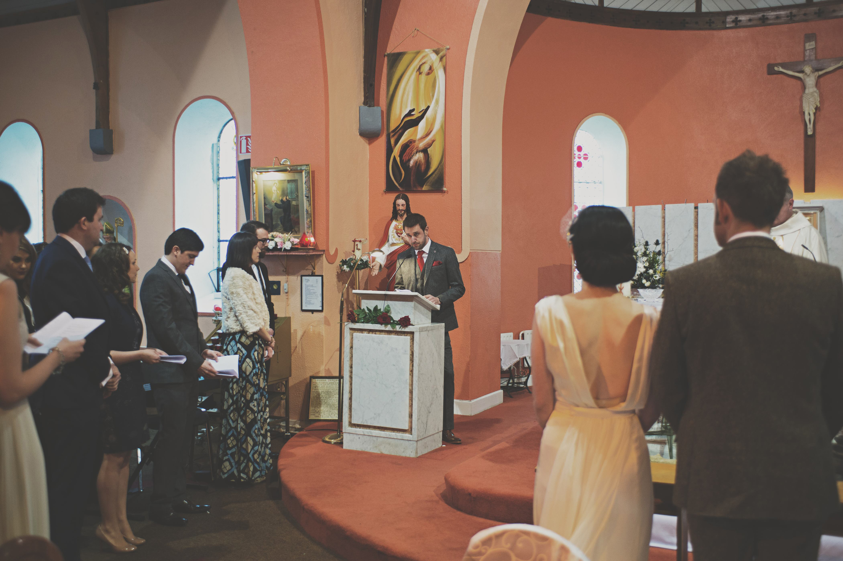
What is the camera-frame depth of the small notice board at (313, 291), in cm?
645.3
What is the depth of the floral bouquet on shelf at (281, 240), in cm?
630.5
